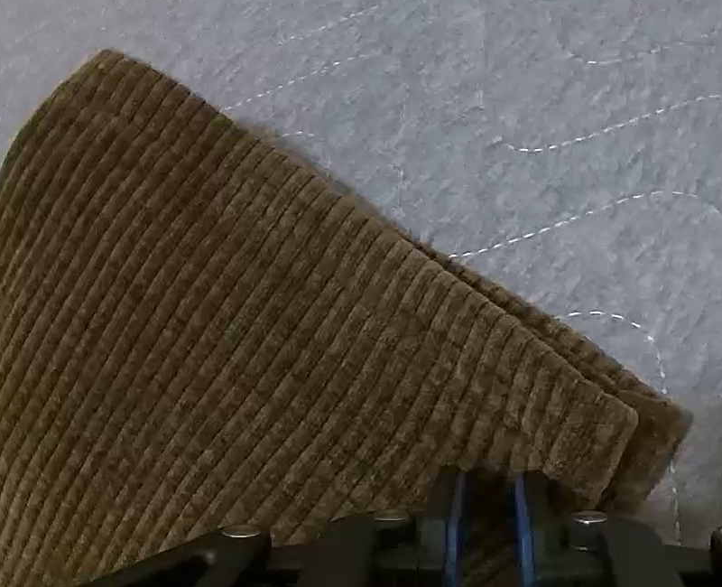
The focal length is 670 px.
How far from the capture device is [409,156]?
0.811 ft

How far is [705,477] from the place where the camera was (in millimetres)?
158

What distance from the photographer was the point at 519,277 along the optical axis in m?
0.207

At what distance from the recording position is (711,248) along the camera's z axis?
188mm

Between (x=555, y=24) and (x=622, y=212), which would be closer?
(x=622, y=212)

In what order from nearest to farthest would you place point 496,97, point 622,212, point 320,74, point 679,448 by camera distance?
1. point 679,448
2. point 622,212
3. point 496,97
4. point 320,74

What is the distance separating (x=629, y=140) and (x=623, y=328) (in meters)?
0.072

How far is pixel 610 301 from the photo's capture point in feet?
0.631

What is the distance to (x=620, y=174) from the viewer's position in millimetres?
211

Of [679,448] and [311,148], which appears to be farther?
[311,148]

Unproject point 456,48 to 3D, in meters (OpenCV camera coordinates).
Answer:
(0.036, -0.102, 0.268)

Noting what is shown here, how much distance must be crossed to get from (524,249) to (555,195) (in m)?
0.023

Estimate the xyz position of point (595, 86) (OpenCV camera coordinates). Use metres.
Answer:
(0.084, -0.078, 0.233)

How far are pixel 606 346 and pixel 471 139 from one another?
0.311 feet

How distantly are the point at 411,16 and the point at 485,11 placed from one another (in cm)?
3.5

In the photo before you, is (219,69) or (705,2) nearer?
(705,2)

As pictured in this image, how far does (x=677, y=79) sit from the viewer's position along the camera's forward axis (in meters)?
0.222

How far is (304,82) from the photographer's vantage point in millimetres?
295

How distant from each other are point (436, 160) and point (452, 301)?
0.253 feet

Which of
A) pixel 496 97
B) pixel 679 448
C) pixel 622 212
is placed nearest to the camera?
pixel 679 448

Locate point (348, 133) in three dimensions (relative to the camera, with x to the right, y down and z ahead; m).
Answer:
(-0.006, -0.063, 0.266)

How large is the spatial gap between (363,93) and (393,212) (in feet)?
0.224

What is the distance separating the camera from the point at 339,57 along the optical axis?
0.967ft
